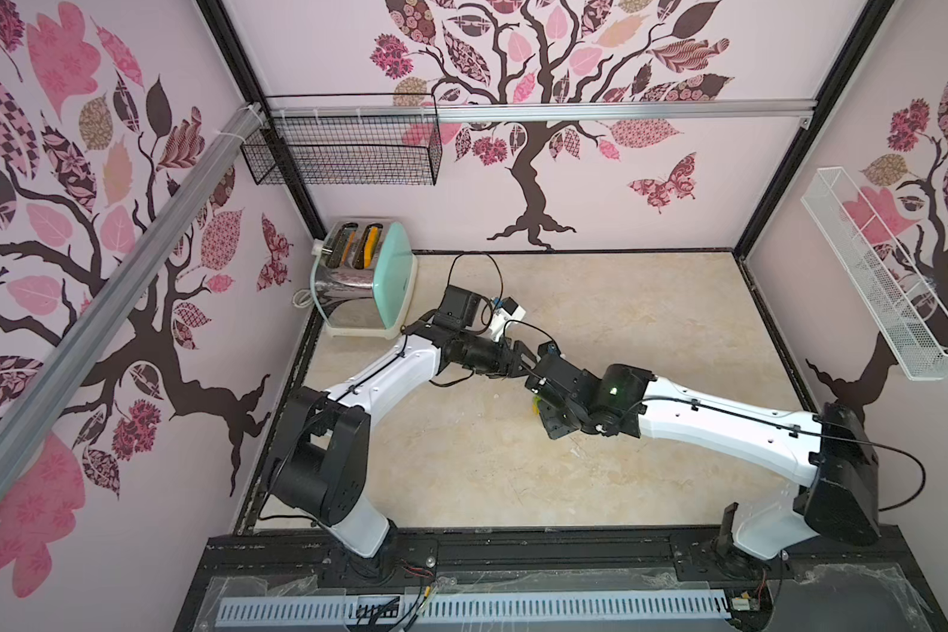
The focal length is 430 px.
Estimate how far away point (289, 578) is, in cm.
73.9
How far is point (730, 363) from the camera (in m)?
1.009
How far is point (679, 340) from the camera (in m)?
1.061
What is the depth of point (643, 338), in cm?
105.9
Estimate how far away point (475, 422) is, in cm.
92.1
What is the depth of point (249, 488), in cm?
88.5
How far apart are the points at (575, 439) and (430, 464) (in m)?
0.298
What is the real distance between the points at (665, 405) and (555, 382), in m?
0.142
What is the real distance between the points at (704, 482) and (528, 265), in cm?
67.3
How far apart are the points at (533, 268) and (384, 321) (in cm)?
43.4
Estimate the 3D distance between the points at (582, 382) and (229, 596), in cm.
70.0
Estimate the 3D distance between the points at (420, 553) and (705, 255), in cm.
103.1
